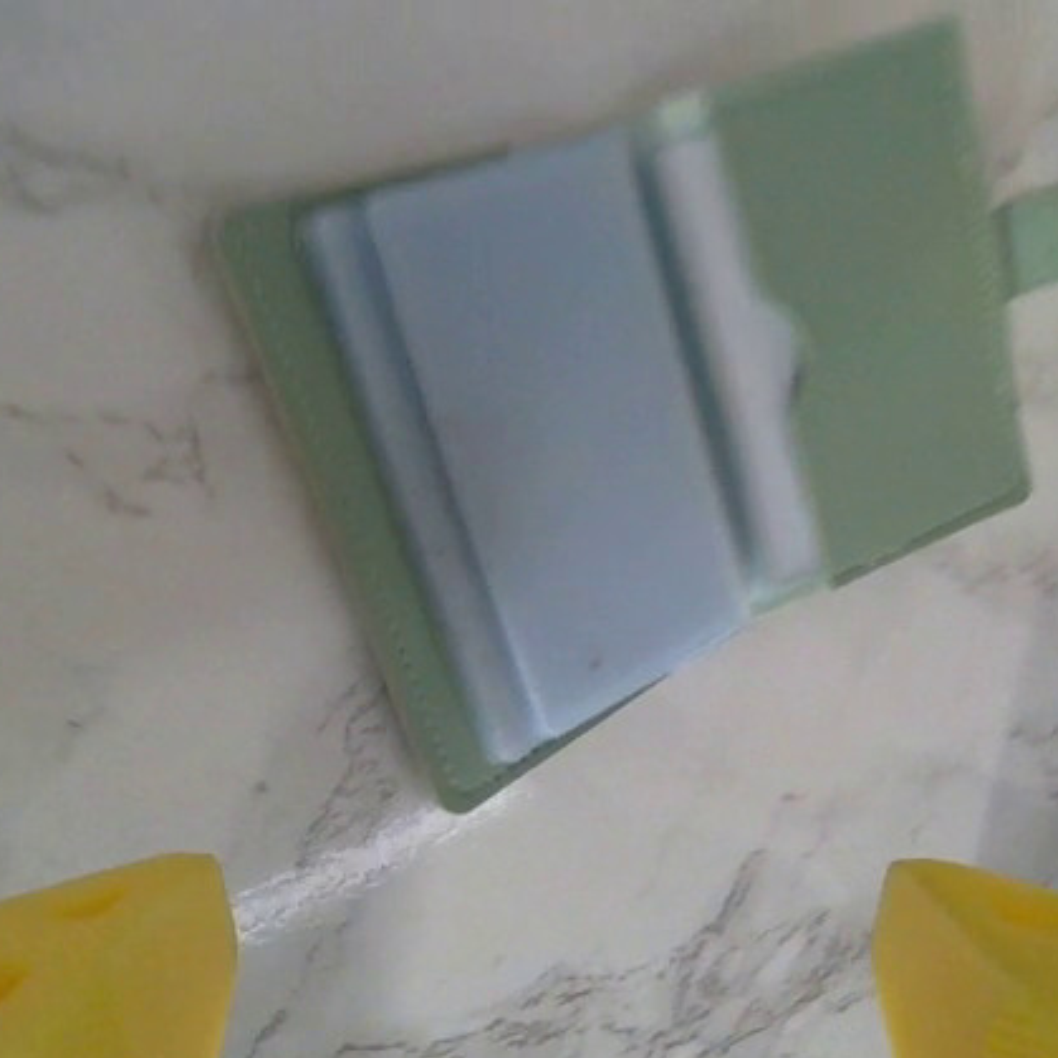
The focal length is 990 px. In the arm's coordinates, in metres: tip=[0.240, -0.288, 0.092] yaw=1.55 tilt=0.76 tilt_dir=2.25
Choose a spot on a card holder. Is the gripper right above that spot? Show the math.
Card holder: at (630, 385)
Going straight down, the gripper lands at: (270, 760)
Error right in the picture ~ 0.063 m
Error up in the picture ~ 0.064 m
Picture right, in the arm's axes = (cos(yaw), sin(yaw)) = (cos(1.55), sin(1.55)) = (0.021, 1.000)
Picture up, in the arm's axes = (-sin(yaw), cos(yaw)) = (-1.000, 0.021)
Move = error right * picture right + error up * picture up = 0.063 * (0.021, 1.000) + 0.064 * (-1.000, 0.021) = (-0.063, 0.064) m
Target = tip + move = (0.240, -0.288) + (-0.063, 0.064) = (0.177, -0.224) m
Distance to move = sqrt((-0.063)**2 + 0.064**2) = 0.090 m
Lined up (within 0.02 m)? 0.090 >= 0.02, so no
